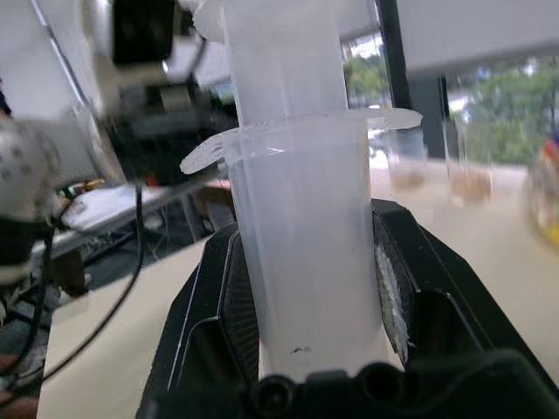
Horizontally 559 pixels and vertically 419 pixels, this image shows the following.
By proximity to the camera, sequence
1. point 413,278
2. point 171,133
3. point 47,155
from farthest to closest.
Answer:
point 47,155 → point 171,133 → point 413,278

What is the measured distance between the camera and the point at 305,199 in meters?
0.076

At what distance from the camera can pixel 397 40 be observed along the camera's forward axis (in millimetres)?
823

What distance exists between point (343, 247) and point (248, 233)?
0.022 metres

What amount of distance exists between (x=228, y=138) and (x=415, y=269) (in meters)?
0.048

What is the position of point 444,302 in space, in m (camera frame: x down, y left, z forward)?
(0.016, -0.030, 0.061)

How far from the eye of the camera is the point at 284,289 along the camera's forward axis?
0.080 meters

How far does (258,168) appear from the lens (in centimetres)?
7.7

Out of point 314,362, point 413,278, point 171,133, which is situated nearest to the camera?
point 413,278

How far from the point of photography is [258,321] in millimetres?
85

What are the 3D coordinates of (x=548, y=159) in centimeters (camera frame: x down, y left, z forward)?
(-5.5, -29.7, 36.8)

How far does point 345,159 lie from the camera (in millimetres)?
76

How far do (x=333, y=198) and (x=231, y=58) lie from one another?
41 mm

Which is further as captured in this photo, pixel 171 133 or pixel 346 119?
pixel 171 133

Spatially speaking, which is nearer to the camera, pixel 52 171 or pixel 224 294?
pixel 224 294

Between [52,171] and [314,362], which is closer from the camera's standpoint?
[314,362]

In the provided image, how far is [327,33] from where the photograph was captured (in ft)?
0.251

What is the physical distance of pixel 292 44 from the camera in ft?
0.250

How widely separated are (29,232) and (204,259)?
0.244 metres

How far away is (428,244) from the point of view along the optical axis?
6.8 cm

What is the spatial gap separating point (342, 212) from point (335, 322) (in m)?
0.027

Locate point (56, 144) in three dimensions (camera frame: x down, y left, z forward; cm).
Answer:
(-4.3, 14.3, 22.4)

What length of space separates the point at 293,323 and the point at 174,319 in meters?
0.031
